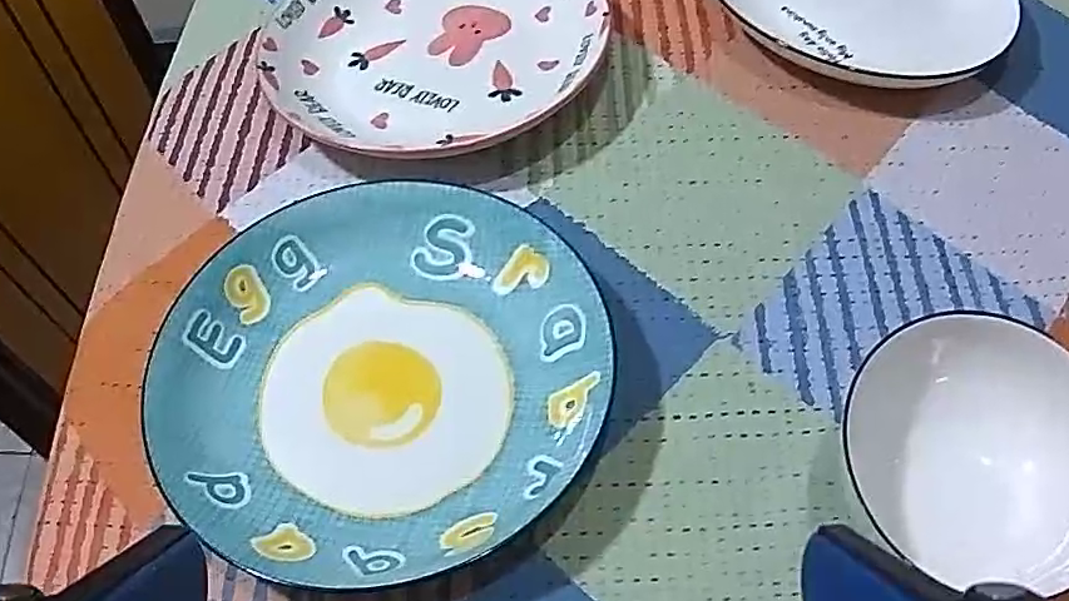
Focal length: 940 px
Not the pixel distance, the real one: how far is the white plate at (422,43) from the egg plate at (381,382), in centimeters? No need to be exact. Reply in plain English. From the white plate at (422,43) to the egg plate at (381,382) it is 24 cm.
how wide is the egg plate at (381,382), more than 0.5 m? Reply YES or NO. NO
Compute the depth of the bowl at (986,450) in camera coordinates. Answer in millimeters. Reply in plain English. The distance between the lens and the bowl at (986,450) is 355 mm.
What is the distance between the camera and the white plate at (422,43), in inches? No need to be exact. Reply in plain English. Relative to the camera, the white plate at (422,43) sits at a depth of 22 in.
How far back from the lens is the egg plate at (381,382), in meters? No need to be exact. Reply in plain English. Seen from the camera, the egg plate at (381,382) lies at a depth of 0.42 m.
